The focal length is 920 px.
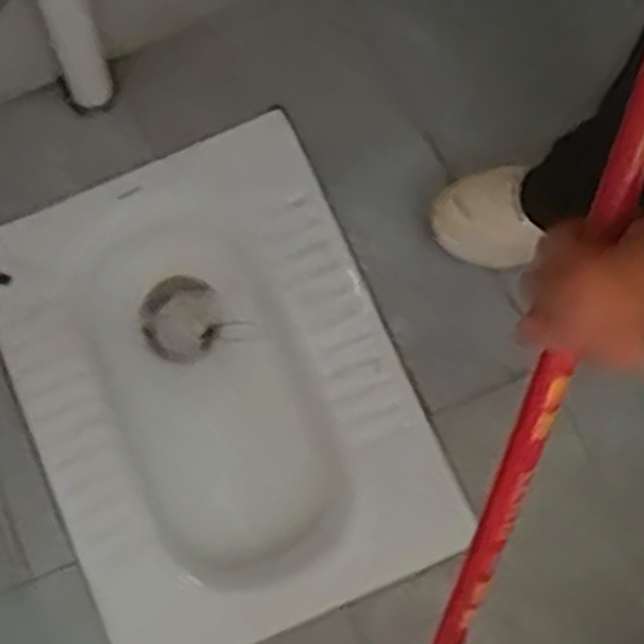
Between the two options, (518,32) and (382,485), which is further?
(518,32)

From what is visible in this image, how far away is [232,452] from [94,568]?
0.199 m

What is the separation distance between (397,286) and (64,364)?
1.233ft

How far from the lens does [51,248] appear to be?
103.4 centimetres

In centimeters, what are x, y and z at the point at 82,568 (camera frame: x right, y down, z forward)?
(-25.2, 26.0, 94.6)

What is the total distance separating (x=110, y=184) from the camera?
3.430 feet

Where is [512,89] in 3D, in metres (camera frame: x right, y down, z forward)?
(0.234, -0.287, 1.183)

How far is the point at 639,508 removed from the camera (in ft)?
3.294

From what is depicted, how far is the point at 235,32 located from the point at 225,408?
42.9 centimetres

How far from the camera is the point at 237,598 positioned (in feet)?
3.088

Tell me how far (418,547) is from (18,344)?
0.483 metres

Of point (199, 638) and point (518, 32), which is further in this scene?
point (518, 32)

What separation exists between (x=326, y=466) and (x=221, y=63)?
47.2 centimetres

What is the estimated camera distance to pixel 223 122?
107.1 cm

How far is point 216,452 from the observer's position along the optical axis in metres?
1.032

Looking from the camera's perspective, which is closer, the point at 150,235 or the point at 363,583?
the point at 363,583

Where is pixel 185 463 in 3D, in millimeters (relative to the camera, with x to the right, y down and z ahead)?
(-153, 159, 1022)

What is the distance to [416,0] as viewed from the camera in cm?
108.0

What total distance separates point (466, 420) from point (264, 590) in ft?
0.929

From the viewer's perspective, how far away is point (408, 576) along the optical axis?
0.965m

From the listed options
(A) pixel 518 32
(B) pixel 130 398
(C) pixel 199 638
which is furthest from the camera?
(A) pixel 518 32

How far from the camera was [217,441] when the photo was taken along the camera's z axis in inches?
40.86

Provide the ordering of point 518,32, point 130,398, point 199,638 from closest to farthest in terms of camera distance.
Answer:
point 199,638
point 130,398
point 518,32
